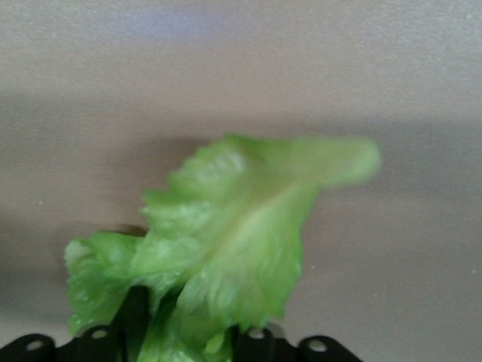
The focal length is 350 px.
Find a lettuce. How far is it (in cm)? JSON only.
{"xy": [218, 255], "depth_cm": 12.7}
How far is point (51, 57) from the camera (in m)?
0.129
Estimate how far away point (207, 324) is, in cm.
12.5
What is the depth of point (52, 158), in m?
0.140
